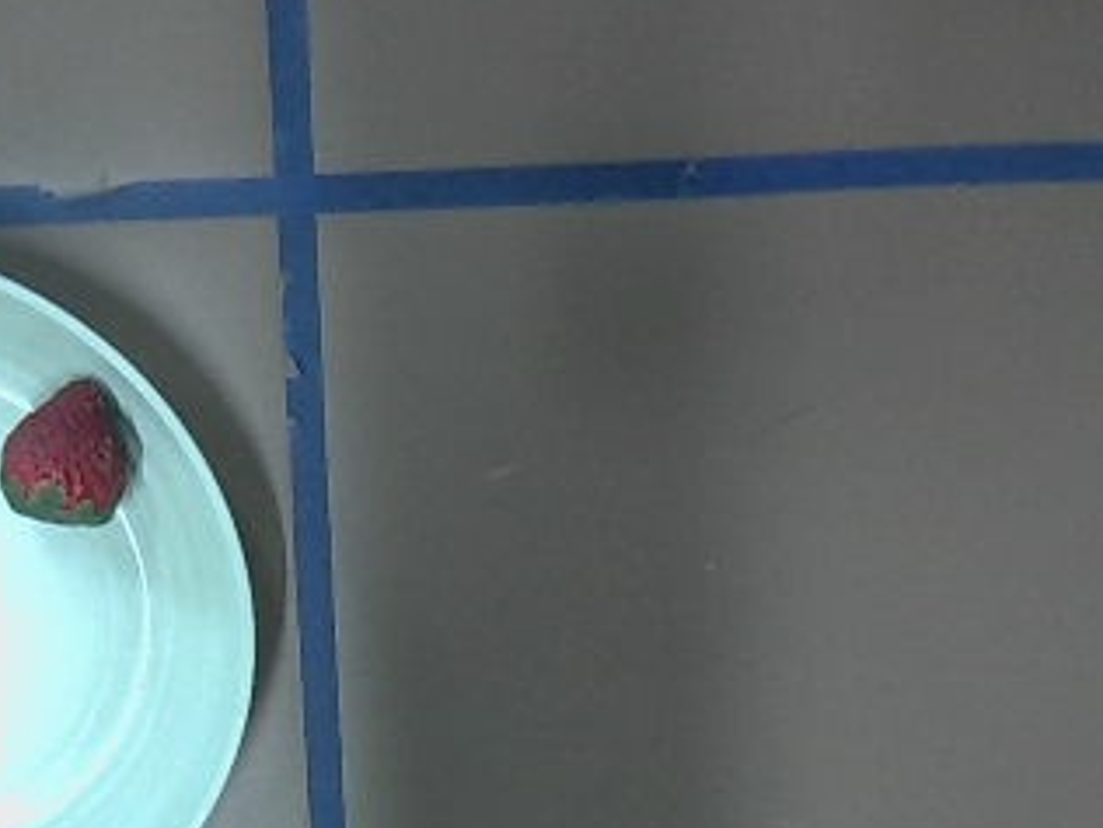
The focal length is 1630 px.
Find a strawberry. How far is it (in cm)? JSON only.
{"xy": [68, 459], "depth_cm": 39.2}
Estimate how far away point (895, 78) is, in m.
0.41
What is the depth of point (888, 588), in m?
0.44
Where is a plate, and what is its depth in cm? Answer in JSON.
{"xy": [54, 676], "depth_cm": 43.3}
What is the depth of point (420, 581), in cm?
43.7
